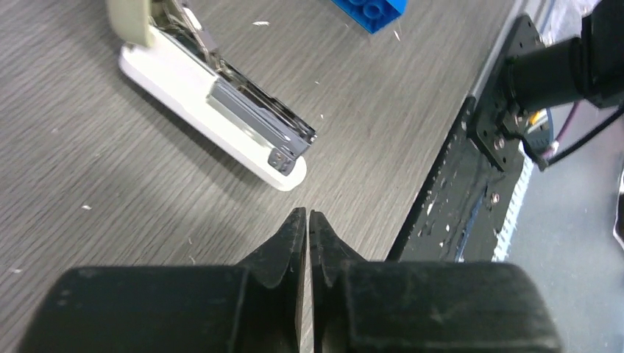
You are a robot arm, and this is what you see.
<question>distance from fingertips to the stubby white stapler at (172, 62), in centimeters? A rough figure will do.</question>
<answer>About 9 centimeters</answer>
